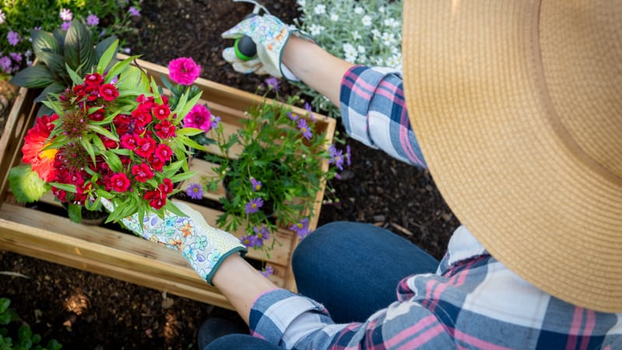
The red flower cluster vs the green leaf at (79, 48): is the first one nearer the camera? Return a boolean. True
Guess how far the gardening glove at (186, 237) is from the lens. In centimeters, please. 88.1 cm.
What's the camera depth reading for the spot at (571, 80) in centimeters? 61.9 cm.
Estimate the distance that separates the red flower at (38, 146) and the gardening glove at (186, 237). In centimeters, please. 23.0 cm.
Estimate how far from the lens the red flower at (38, 146) is. In centimeters, please. 78.0 cm.
